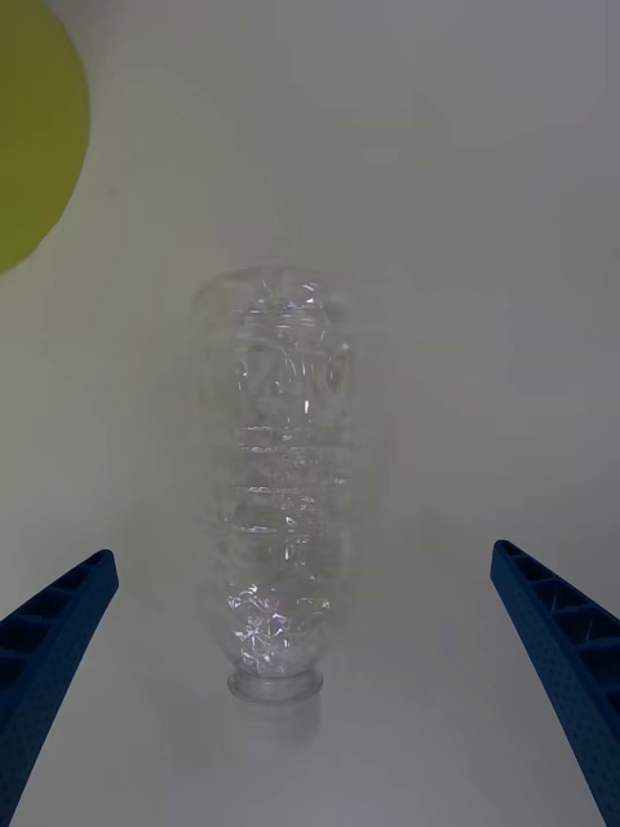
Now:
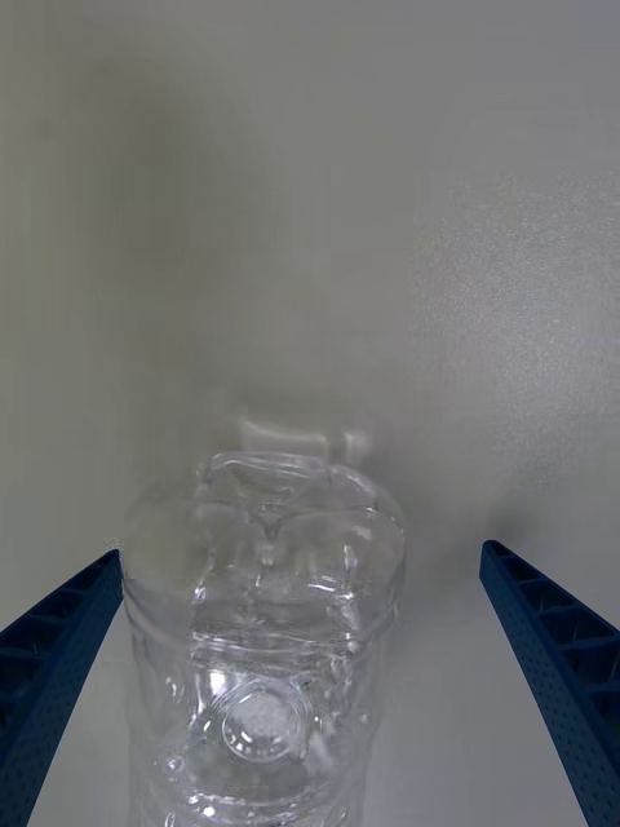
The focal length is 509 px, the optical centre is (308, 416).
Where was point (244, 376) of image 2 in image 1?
[266, 268]
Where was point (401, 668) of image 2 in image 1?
[388, 458]
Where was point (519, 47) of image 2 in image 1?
[399, 68]
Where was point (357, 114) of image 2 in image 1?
[320, 114]
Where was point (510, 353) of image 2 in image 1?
[425, 220]
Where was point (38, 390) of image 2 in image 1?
[138, 297]
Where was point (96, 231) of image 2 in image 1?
[178, 199]
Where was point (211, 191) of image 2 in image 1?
[243, 166]
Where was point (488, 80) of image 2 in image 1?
[386, 85]
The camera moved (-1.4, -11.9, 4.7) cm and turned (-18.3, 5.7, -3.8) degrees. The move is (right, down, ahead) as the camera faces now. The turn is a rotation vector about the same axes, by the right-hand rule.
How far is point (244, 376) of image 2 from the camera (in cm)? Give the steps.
In image 1: (266, 268)
Lens distortion: small
Without the rotation = (266, 268) rotated by (18.3, -5.7, 3.8) degrees = (220, 57)
Parallax in y = 57 − 376 = -319 px
Pixels from centre = 57 − 416 = -359 px
Depth = (focal length × move down − pixels from centre × move ahead) ÷ parallax = (509 × (-11.9) − (-359) × 4.7) ÷ (-319) = (-6057.1 − (-1687.3)) ÷ (-319) = -4369.8 ÷ (-319) = 13.7 cm
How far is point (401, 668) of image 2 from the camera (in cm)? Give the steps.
In image 1: (388, 458)
Lens distortion: small
Without the rotation = (388, 458) rotated by (18.3, -5.7, 3.8) degrees = (340, 297)
Parallax in y = 297 − 668 = -371 px
Pixels from centre = 297 − 416 = -119 px
Depth = (focal length × move down − pixels from centre × move ahead) ÷ parallax = (509 × (-11.9) − (-119) × 4.7) ÷ (-371) = (-6057.1 − (-559.3)) ÷ (-371) = -5497.8 ÷ (-371) = 14.8 cm
